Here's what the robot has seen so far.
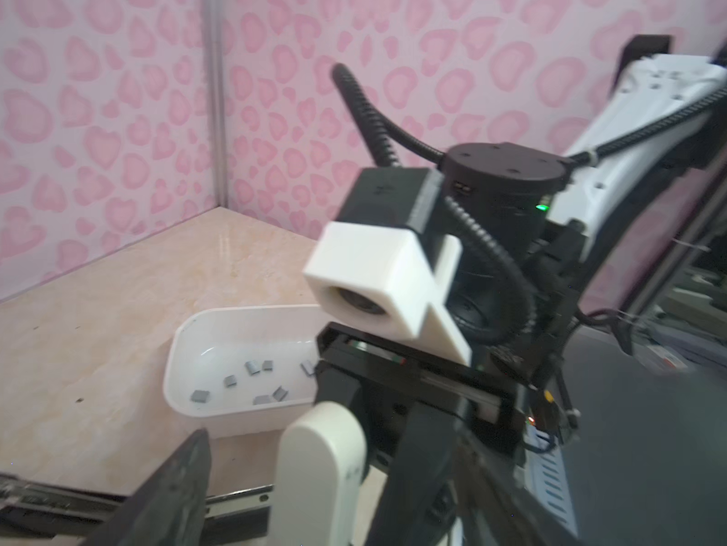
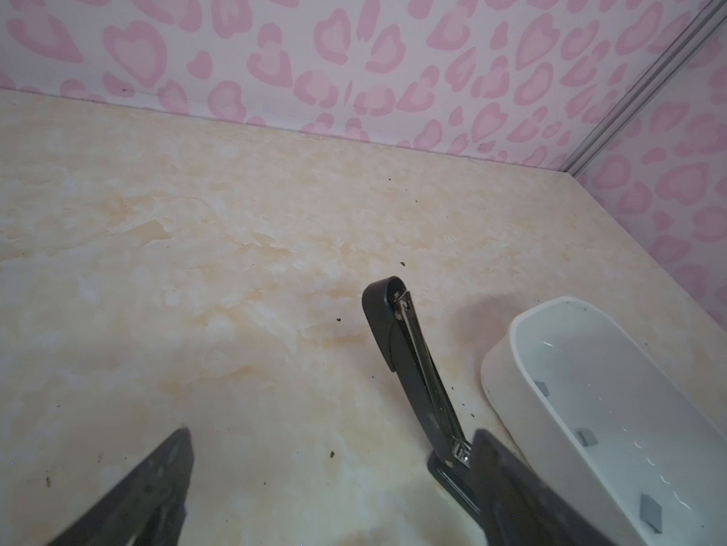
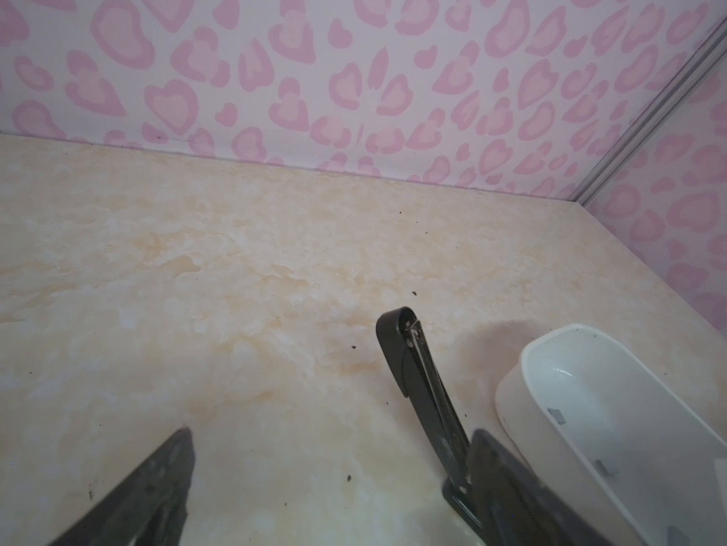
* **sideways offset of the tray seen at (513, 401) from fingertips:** right: 176 millimetres
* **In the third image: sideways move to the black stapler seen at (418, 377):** right: 70 millimetres
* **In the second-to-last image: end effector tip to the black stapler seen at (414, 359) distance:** 135 millimetres
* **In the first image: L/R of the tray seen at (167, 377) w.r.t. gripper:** left
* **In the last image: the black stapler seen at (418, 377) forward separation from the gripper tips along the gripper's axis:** 108 millimetres
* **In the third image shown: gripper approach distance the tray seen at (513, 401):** 141 millimetres
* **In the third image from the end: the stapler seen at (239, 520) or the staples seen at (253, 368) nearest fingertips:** the stapler
